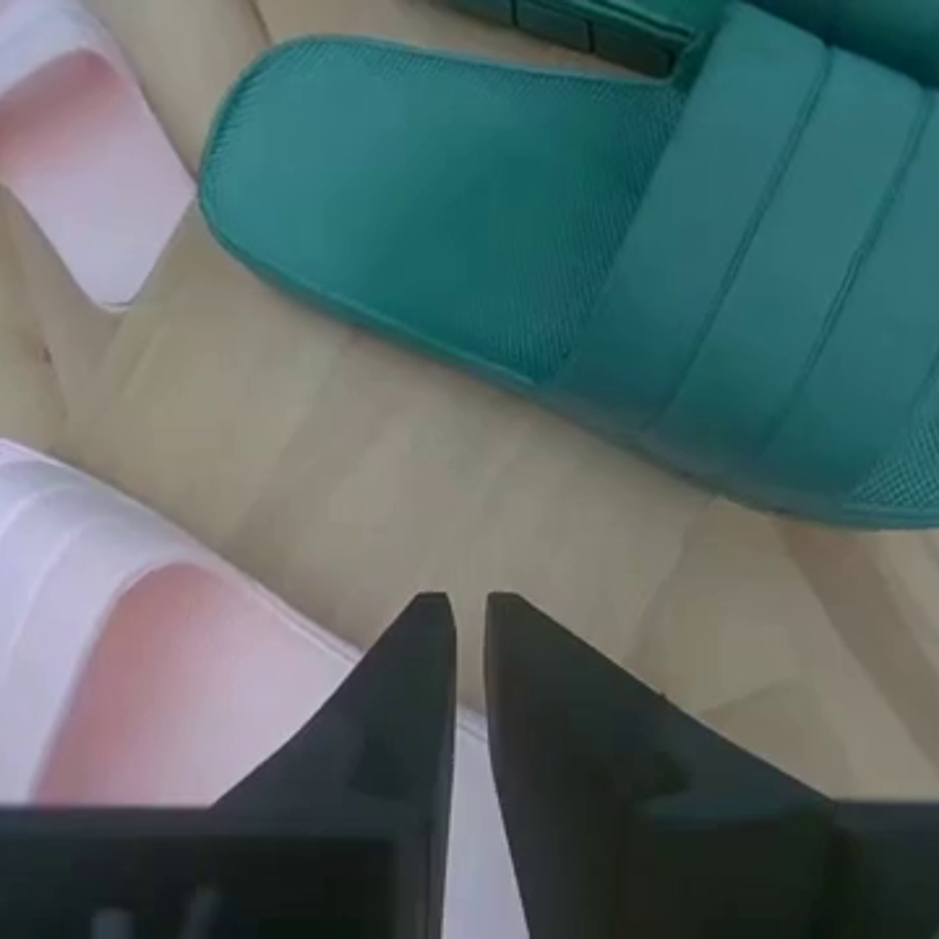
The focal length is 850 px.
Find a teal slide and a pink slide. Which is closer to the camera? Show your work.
Teal slide: pixel (755, 256), depth: about 18.3 cm
Pink slide: pixel (58, 131), depth: about 47.0 cm
Depths: 18.3 < 47.0
Answer: teal slide
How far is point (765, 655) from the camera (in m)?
0.355
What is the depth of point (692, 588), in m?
0.367
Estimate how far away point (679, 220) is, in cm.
18.6
